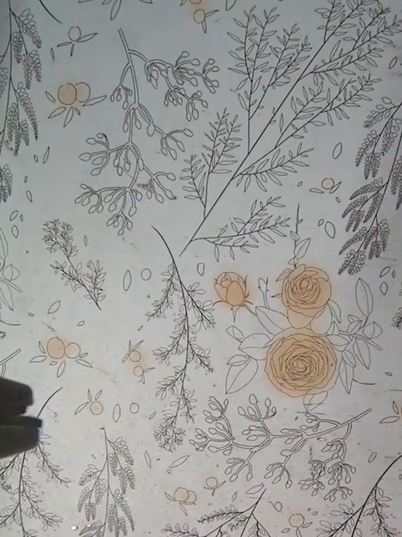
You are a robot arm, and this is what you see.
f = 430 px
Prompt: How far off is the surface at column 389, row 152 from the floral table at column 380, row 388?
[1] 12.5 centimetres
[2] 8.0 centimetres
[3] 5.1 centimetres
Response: [1] 12.5 centimetres

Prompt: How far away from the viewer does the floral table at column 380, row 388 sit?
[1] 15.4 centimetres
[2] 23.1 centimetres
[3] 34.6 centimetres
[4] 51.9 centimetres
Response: [2] 23.1 centimetres

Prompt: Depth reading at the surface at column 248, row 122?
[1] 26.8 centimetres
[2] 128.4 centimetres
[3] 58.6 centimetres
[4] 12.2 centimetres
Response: [1] 26.8 centimetres

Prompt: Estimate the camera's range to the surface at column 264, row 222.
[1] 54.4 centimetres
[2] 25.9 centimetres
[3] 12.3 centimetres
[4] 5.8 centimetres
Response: [2] 25.9 centimetres

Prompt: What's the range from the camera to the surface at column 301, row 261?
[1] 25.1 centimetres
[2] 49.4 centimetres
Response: [1] 25.1 centimetres

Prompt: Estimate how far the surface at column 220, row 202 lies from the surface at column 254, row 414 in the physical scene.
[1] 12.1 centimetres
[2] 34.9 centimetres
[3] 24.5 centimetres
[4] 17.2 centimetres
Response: [1] 12.1 centimetres

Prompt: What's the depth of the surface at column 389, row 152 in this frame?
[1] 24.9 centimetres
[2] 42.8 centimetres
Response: [1] 24.9 centimetres

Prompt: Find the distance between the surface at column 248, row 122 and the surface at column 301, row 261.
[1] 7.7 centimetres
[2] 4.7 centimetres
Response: [1] 7.7 centimetres

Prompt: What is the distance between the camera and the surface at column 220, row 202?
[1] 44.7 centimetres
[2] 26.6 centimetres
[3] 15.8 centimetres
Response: [2] 26.6 centimetres

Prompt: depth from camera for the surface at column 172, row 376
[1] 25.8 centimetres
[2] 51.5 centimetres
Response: [1] 25.8 centimetres

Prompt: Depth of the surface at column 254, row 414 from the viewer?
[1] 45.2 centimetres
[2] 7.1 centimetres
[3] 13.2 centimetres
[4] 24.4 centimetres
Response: [4] 24.4 centimetres

